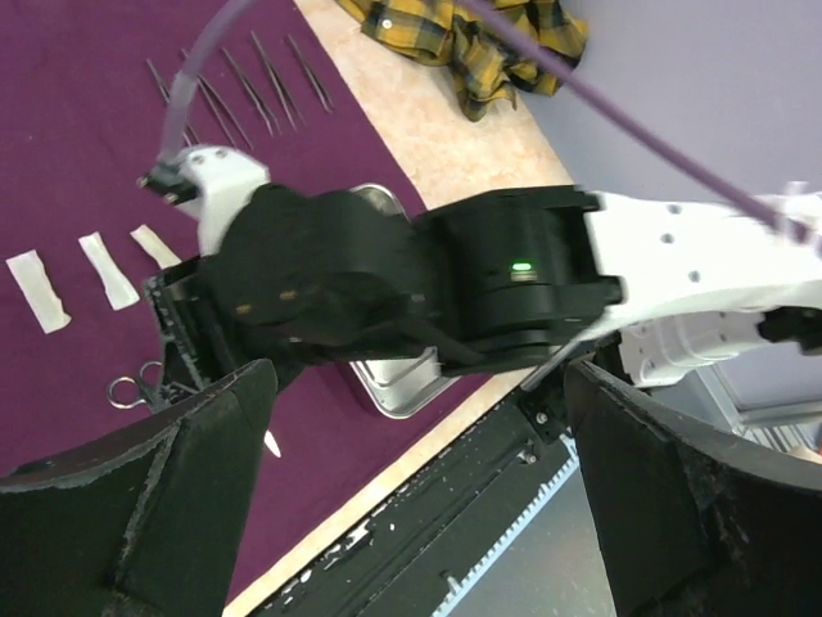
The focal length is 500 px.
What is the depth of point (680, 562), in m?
0.083
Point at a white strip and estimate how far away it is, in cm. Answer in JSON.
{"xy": [27, 269], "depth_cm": 42.3}
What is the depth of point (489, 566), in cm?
54.2
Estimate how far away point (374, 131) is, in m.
0.655
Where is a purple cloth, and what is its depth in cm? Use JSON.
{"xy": [81, 106], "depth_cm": 48.9}
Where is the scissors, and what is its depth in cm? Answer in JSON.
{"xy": [147, 395], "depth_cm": 43.3}
